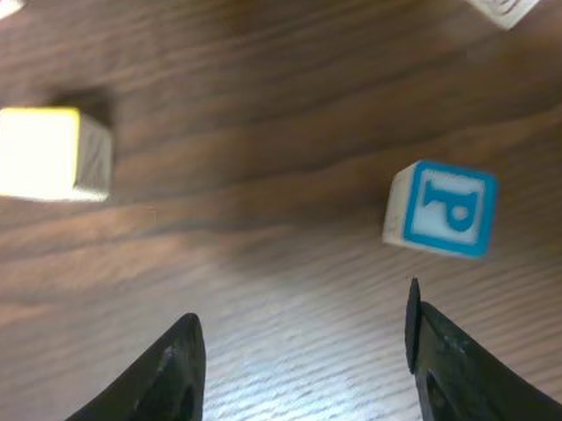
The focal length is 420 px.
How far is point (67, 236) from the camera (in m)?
0.174
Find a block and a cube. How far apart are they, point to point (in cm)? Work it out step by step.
Block: pixel (444, 196), depth ≈ 14.5 cm
Cube: pixel (50, 156), depth ≈ 14.7 cm
Difference in the image plane ≈ 13.9 cm
Depth difference = 14.7 − 14.5 = 0.2 cm
Total distance = √(difference in the image plane² + depth difference²) = √(13.9² + 0.2²) = 13.9 cm
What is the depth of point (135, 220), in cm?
17.5
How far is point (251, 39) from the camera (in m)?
0.184
